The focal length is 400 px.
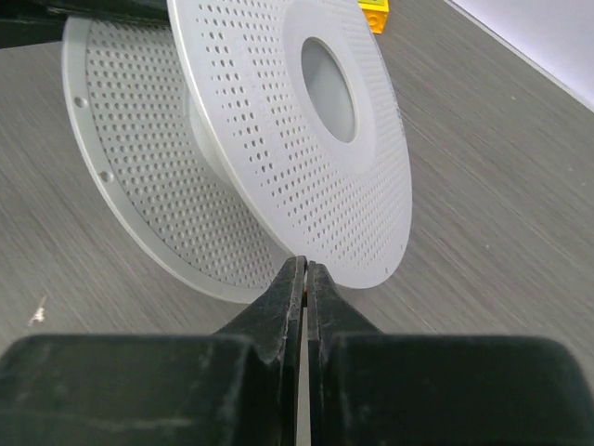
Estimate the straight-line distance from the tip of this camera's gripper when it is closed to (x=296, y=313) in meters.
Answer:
0.055

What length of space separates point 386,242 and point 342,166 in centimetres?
4.6

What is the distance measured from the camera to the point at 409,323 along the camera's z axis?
33.7 centimetres

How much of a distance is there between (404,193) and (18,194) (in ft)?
1.077

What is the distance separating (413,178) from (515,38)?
0.296 m

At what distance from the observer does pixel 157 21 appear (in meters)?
0.184

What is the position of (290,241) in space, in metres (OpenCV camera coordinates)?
(-0.002, 0.006, 0.142)

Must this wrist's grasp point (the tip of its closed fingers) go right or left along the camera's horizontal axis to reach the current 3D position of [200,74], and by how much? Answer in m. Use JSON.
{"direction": "left", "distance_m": 0.032}

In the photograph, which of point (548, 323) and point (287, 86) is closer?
point (287, 86)

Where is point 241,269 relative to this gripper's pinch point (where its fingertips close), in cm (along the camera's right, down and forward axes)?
(-3.0, 0.6, 5.0)

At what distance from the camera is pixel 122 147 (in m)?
0.168

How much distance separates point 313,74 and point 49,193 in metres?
0.280

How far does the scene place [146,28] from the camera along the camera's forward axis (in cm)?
18.6

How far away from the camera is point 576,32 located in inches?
18.76

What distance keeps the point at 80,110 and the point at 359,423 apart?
16.5 centimetres

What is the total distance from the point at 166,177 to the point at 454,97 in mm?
396

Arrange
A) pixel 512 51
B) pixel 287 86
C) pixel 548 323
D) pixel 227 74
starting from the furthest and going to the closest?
pixel 512 51 → pixel 548 323 → pixel 287 86 → pixel 227 74

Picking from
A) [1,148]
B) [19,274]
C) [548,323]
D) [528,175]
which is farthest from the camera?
[528,175]

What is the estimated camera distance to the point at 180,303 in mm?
326

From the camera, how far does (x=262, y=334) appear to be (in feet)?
0.262

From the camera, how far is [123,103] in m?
0.171

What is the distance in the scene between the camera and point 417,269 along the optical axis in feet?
1.182

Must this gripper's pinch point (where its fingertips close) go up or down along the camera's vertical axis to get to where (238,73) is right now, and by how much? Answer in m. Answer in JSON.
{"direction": "up", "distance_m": 0.068}

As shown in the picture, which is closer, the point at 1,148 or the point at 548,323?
the point at 548,323

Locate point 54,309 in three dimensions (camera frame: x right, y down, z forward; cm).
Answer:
(-18.7, 6.7, 31.4)

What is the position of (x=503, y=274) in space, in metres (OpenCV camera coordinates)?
(0.193, 0.048, 0.366)

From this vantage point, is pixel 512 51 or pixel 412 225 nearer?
pixel 412 225
